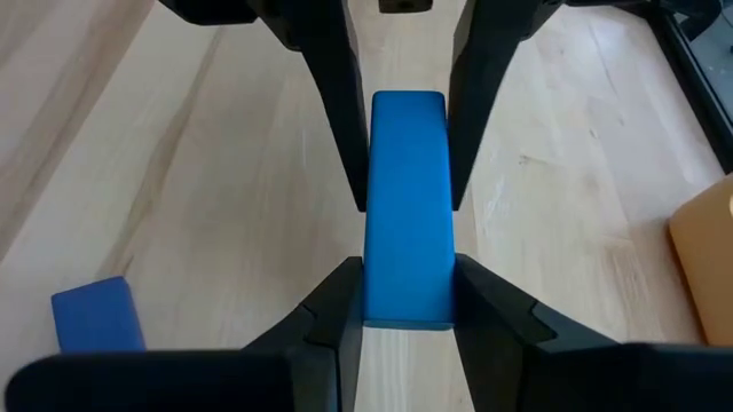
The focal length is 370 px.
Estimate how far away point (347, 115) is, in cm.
12.1
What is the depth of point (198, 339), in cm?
16.6
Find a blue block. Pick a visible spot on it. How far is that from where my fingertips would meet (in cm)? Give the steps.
Where the fingertips would meet: at (404, 272), depth ≈ 10.9 cm
Blue block: at (408, 244), depth ≈ 10.2 cm
Ahead = object depth - fingertip depth = 10.2 - 10.9 = -0.7 cm
Right of the fingertips ≈ 0.0 cm
Down from the fingertips ≈ -0.9 cm
Straight-line distance = √(ahead² + right² + down²) = √((-0.7)² + 0.0² + (-0.9)²) = 1.1 cm
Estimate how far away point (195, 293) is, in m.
0.175
